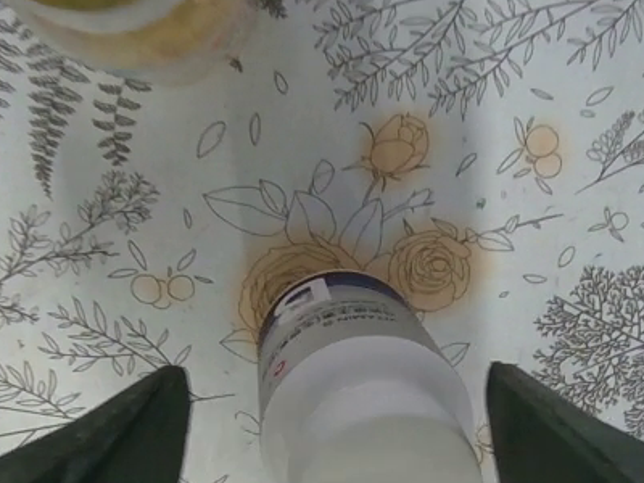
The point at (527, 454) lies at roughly 11 centimeters from the camera.
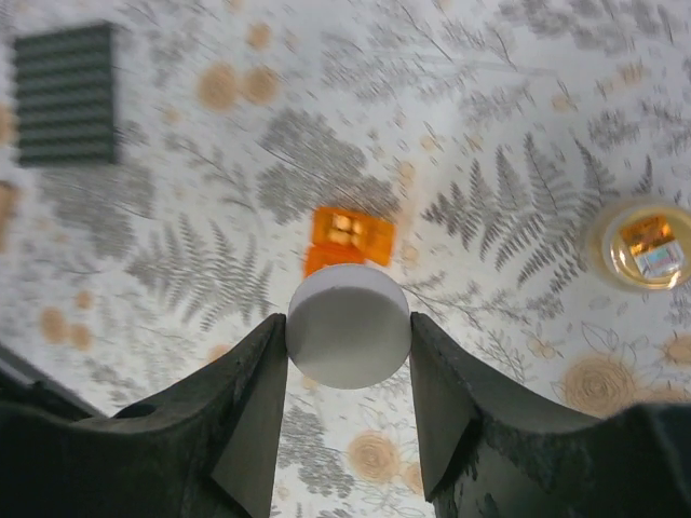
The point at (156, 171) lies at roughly 42 centimeters from the camera.
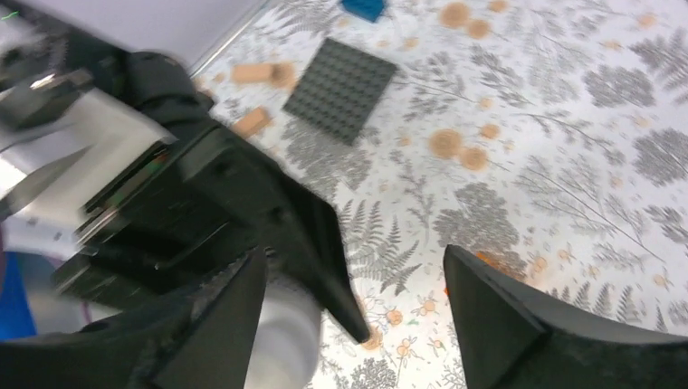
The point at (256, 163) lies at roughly 16 centimeters from the camera.
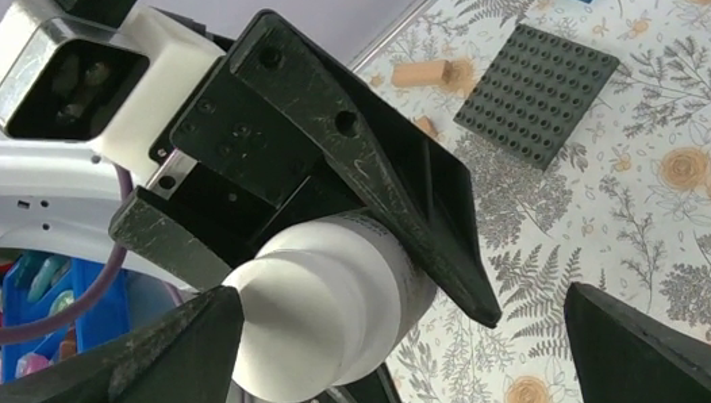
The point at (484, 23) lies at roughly 67 centimeters from the camera.
